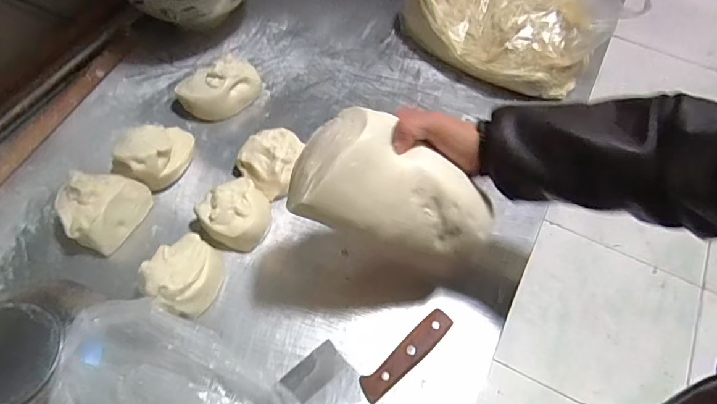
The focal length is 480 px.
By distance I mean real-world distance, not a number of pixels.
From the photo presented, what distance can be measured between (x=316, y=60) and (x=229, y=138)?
199mm

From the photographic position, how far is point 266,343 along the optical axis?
55.6cm

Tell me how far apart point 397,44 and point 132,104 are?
1.395ft

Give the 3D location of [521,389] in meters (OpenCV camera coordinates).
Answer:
(0.424, 0.488, 1.260)

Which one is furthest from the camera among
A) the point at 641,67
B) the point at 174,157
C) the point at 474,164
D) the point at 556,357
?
the point at 641,67

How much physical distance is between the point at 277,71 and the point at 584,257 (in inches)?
43.41

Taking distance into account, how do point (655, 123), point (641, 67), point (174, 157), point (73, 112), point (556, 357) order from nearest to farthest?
point (655, 123) < point (174, 157) < point (73, 112) < point (556, 357) < point (641, 67)

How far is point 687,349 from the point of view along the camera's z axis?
1326mm

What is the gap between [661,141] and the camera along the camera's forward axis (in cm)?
39.5

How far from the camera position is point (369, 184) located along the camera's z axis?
1.424ft

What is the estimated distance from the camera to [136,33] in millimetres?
771

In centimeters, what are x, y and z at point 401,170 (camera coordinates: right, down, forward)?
(3.9, -2.9, 44.1)

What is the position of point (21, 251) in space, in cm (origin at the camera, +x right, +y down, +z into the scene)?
(-41.4, 6.1, 59.3)

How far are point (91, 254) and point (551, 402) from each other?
3.776 ft

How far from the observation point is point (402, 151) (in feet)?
1.473

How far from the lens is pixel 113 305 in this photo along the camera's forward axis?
1.593 ft

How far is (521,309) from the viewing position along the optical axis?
137.5cm

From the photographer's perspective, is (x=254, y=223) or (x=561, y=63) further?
(x=561, y=63)

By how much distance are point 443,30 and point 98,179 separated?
536 millimetres

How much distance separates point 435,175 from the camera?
1.487 ft

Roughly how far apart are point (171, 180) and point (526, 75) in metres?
0.532

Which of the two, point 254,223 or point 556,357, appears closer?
point 254,223
